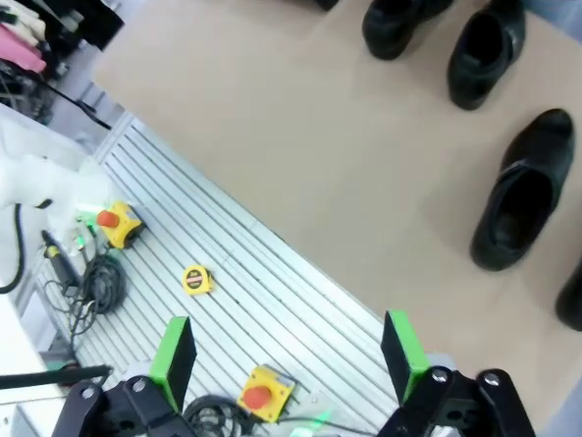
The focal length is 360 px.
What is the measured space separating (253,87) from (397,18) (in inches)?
9.60

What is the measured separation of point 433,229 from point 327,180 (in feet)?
0.512

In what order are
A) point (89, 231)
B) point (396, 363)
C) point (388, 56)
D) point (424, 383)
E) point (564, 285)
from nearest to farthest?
point (424, 383)
point (396, 363)
point (564, 285)
point (388, 56)
point (89, 231)

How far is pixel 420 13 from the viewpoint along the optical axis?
40.9 centimetres

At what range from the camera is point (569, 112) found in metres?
0.396

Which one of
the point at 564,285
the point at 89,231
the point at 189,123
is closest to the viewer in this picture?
the point at 564,285

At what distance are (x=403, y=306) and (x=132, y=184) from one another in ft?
2.003

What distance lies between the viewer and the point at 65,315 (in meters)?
0.703

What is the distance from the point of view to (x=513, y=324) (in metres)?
0.387

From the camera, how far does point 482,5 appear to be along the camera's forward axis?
0.450 m

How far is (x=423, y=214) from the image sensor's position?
44.1 cm

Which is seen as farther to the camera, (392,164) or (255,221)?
(255,221)

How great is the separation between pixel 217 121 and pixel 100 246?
41.7cm

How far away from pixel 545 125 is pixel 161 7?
2.378 ft

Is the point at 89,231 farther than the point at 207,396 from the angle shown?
Yes

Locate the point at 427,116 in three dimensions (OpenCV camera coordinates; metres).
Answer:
(0.189, -0.141, 0.456)

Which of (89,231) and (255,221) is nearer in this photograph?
(255,221)

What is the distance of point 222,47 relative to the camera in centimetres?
56.0

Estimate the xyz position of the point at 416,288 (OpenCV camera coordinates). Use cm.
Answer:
(16.0, 8.9, 43.0)

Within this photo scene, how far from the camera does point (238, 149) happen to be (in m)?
0.522

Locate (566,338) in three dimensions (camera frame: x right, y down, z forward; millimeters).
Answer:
(375, 162, 360)

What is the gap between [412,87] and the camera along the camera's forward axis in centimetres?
46.6

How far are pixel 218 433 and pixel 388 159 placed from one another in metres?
0.559
